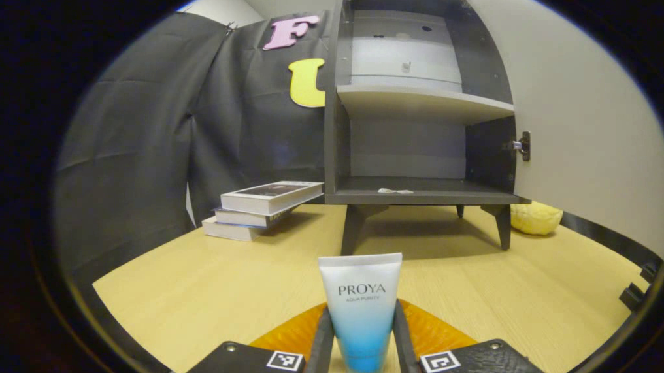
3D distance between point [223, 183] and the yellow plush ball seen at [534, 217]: 1.251 m
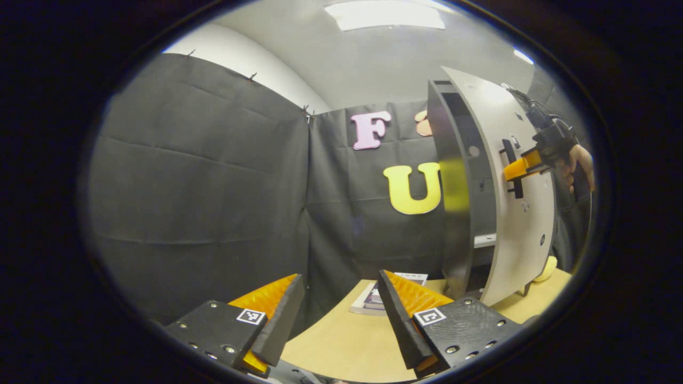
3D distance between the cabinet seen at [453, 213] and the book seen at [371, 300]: 0.515 m
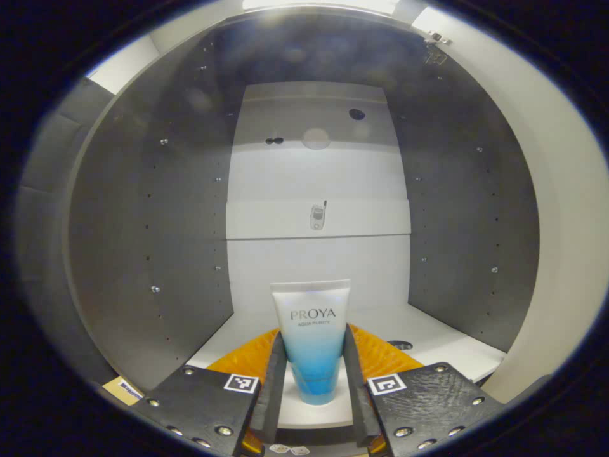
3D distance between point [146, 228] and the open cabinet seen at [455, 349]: 0.388 m
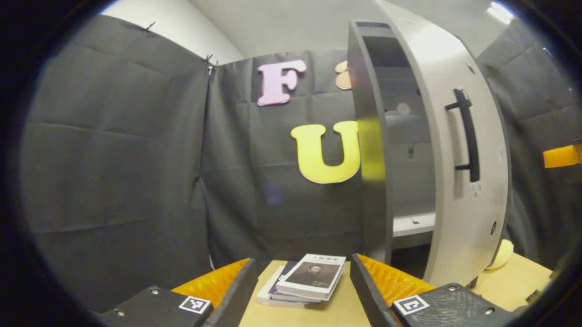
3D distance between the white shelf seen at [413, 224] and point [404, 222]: 0.038 m
